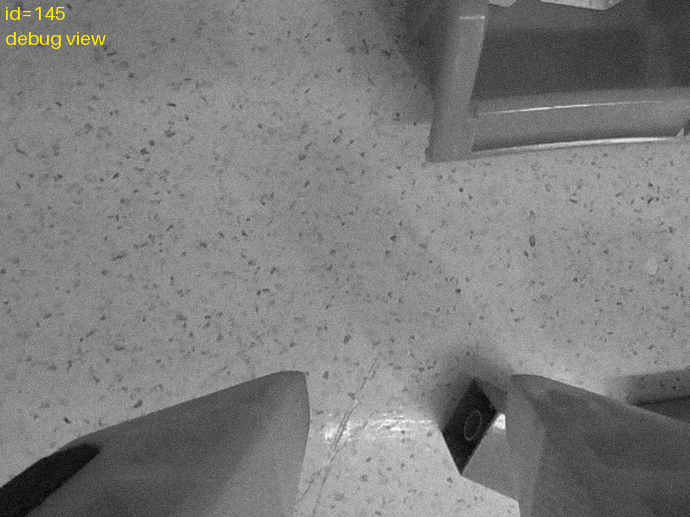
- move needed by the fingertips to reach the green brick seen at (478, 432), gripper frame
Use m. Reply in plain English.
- 0.030 metres to the right, 0.100 metres down and 0.075 metres forward, relative to the hand.
